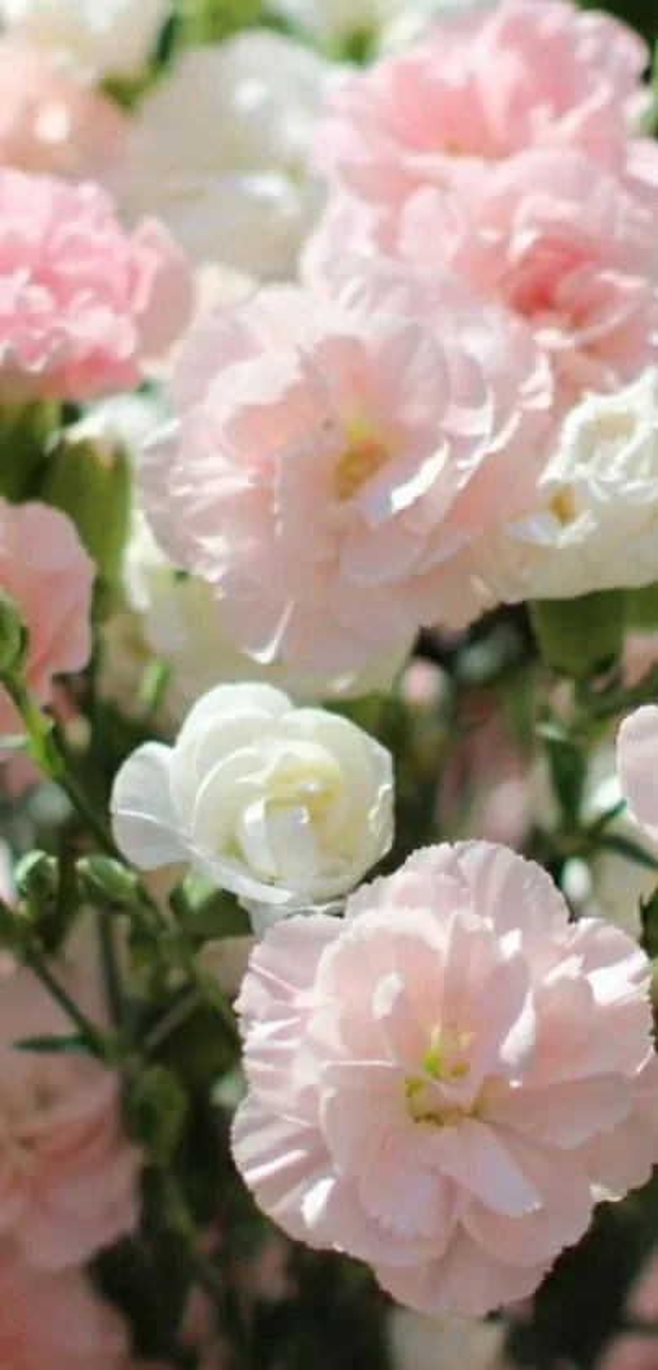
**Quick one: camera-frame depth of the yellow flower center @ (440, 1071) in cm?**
about 36.9 centimeters

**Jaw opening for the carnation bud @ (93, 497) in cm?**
about 1.3 centimeters

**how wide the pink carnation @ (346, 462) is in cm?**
about 5.6 centimeters

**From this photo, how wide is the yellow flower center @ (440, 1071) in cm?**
about 0.9 centimeters

